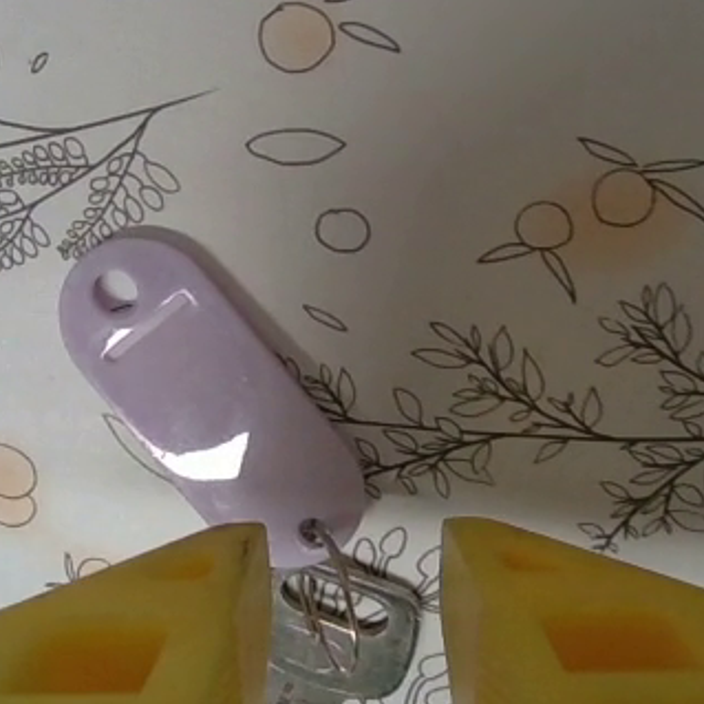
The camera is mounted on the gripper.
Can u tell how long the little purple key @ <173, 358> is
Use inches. close to 1.8 inches
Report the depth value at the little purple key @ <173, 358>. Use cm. 10.8 centimeters, roughly.
